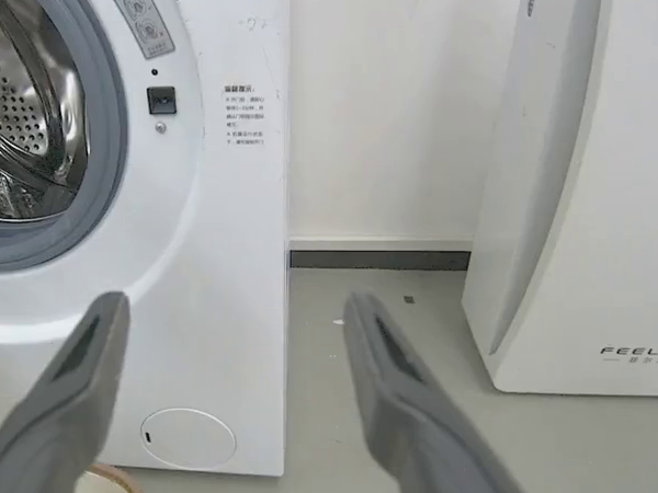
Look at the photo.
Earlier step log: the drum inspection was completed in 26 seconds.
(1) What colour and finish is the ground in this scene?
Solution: Smooth and grey
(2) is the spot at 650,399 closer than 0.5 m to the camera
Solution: No.
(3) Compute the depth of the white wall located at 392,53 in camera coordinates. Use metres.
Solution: Roughly 0.889 m.
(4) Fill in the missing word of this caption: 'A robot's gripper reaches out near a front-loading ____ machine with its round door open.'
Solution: Washing
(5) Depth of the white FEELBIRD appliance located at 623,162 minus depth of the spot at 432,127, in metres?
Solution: Roughly -0.338 m.
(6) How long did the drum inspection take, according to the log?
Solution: The drum inspection took 26 seconds.
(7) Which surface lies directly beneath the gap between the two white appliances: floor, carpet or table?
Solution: Floor
